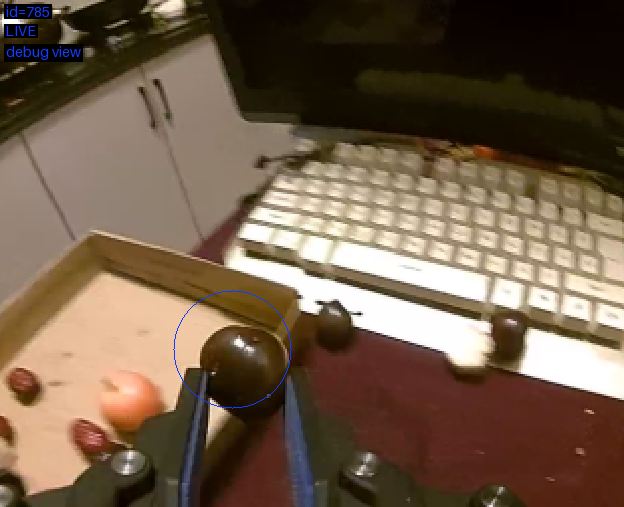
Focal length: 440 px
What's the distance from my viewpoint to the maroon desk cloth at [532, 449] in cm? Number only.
19
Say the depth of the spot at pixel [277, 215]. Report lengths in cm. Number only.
33
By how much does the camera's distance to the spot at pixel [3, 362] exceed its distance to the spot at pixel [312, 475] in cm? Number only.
19
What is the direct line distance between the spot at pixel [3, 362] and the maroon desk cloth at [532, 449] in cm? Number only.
36
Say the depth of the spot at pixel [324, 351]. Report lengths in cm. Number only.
26
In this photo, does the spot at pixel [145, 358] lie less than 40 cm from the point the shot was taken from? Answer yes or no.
Yes.
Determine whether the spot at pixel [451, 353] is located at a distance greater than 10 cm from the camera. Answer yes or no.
Yes.
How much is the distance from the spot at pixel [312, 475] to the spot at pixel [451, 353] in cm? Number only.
18
